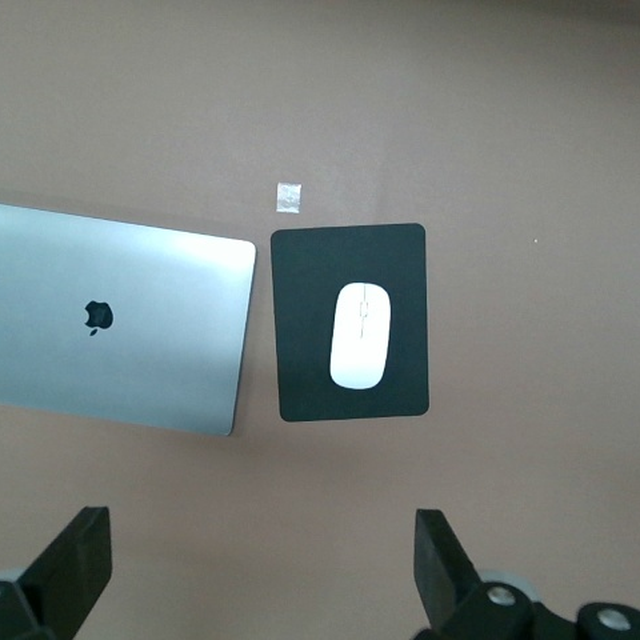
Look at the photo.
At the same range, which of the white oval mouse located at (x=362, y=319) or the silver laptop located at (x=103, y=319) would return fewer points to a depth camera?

the white oval mouse

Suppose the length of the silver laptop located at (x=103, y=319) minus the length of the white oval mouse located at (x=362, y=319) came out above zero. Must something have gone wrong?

no

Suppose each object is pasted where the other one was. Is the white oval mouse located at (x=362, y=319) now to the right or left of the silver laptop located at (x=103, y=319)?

left

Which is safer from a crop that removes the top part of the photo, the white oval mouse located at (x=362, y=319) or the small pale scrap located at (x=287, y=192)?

the white oval mouse

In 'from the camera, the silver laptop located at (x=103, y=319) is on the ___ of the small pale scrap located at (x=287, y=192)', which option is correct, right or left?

left

